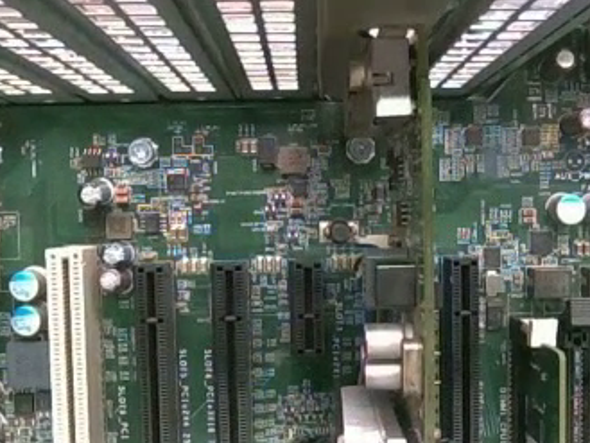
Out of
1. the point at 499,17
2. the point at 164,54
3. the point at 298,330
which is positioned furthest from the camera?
the point at 298,330

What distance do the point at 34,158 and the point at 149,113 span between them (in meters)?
0.03

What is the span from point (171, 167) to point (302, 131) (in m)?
0.04

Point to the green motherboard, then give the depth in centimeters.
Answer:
(242, 167), 19.3 centimeters

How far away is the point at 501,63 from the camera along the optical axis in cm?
15.3

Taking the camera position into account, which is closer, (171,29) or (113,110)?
(171,29)

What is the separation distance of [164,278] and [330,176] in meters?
0.05

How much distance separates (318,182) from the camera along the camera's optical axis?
19.2 cm

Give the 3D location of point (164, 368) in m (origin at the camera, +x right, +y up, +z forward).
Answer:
(-0.035, -0.040, 0.191)

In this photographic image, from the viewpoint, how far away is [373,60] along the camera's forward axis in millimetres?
119

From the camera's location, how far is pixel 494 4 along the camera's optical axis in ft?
0.35

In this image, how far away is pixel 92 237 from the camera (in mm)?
194

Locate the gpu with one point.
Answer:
(427, 347)

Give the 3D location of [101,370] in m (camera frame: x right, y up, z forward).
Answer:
(-0.052, -0.040, 0.191)

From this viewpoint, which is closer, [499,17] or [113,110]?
[499,17]

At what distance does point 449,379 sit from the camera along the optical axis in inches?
7.36

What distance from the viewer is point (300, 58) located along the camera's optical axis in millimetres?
144

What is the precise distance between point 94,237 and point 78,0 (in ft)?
0.33

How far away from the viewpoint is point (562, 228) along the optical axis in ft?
0.63
